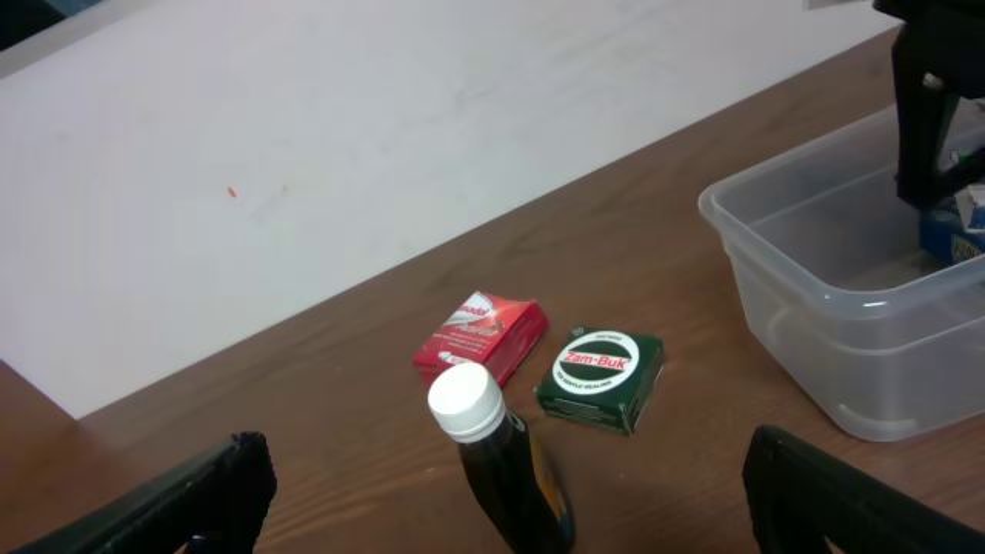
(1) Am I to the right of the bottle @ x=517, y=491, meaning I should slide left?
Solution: No.
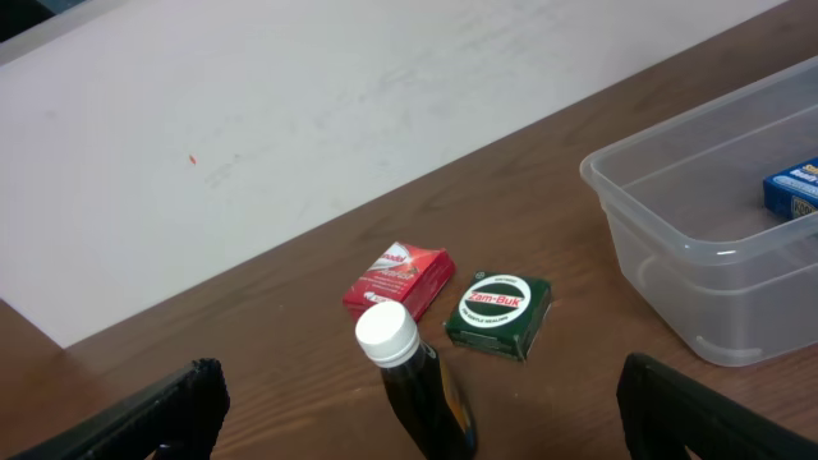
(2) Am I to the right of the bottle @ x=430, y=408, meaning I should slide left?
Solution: No.
